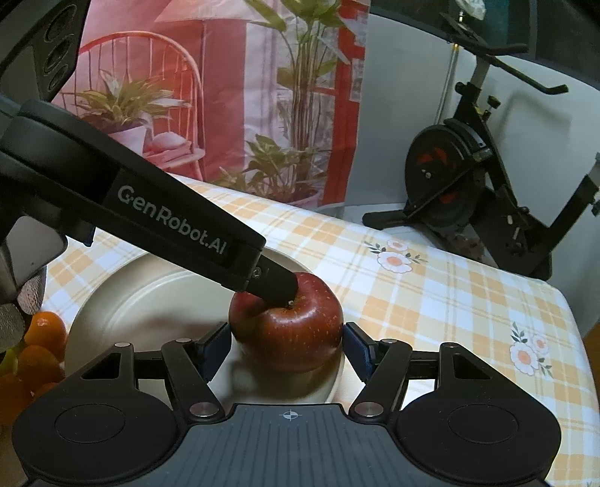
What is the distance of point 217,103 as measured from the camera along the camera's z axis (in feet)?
2.004

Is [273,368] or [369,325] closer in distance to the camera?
[273,368]

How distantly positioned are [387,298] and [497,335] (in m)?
0.118

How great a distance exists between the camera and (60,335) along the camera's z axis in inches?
6.34

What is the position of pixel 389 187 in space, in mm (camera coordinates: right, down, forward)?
(539, -396, 1383)

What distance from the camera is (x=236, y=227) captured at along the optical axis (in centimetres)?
7.4

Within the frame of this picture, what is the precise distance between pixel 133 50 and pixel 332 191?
0.762m

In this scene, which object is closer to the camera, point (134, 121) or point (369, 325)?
point (369, 325)

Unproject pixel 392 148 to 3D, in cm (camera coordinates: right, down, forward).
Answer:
(52.5, -56.6, 124.5)

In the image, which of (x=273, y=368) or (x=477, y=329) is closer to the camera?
(x=273, y=368)

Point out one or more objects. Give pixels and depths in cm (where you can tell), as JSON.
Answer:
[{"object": "green fruit", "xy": [8, 360]}, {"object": "dark red apple", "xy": [289, 333], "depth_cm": 12.2}, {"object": "cream plate", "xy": [131, 299], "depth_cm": 20.9}]

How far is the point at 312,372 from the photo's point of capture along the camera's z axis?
16.9 centimetres

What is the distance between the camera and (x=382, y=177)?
1.337 meters

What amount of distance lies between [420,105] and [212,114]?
106.8cm

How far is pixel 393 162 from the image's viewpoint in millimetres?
1296

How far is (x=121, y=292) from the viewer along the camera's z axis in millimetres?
207

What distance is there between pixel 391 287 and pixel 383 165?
122.1 cm

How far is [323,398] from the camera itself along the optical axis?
0.138 metres
